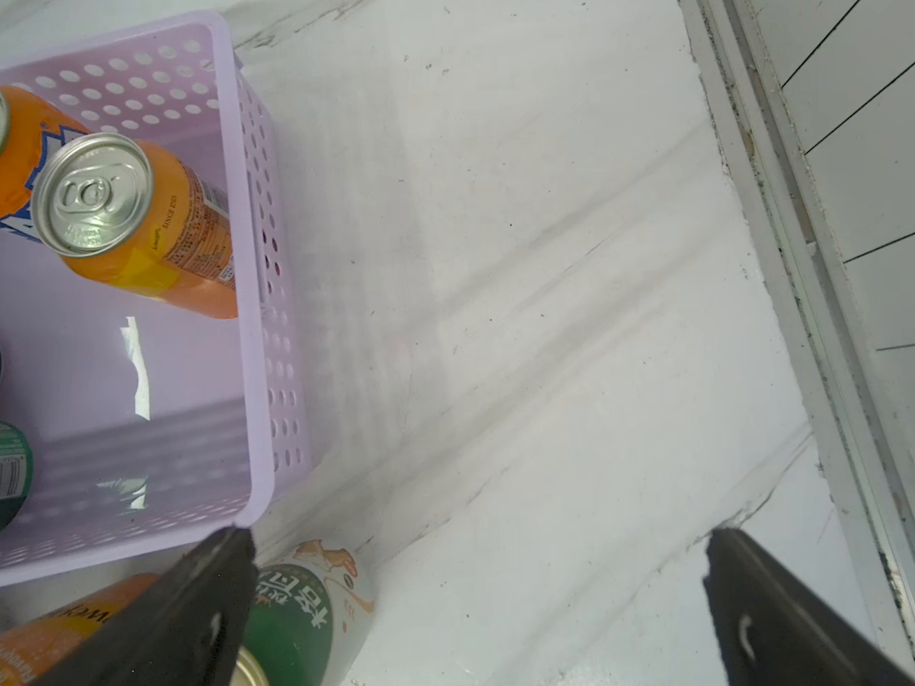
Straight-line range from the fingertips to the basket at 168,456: 0.28 metres.
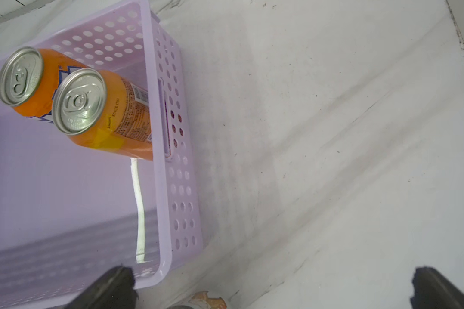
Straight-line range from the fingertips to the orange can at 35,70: 0.28 metres.
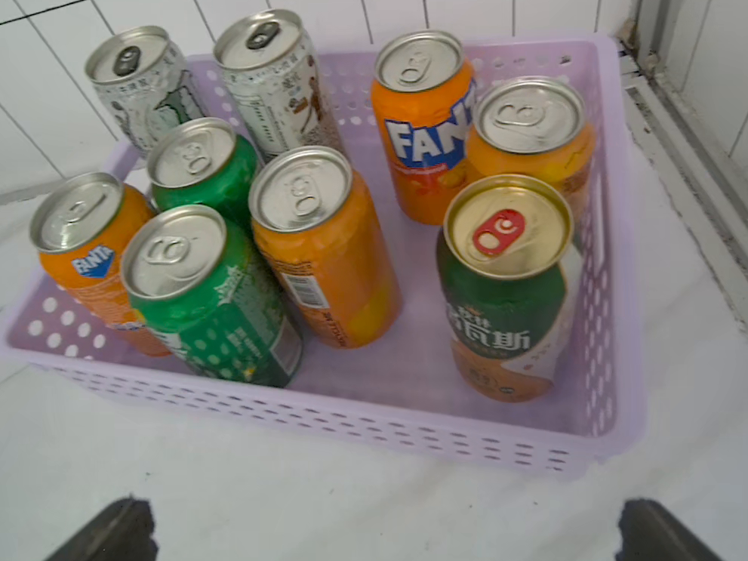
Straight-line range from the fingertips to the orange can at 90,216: 0.26 metres.
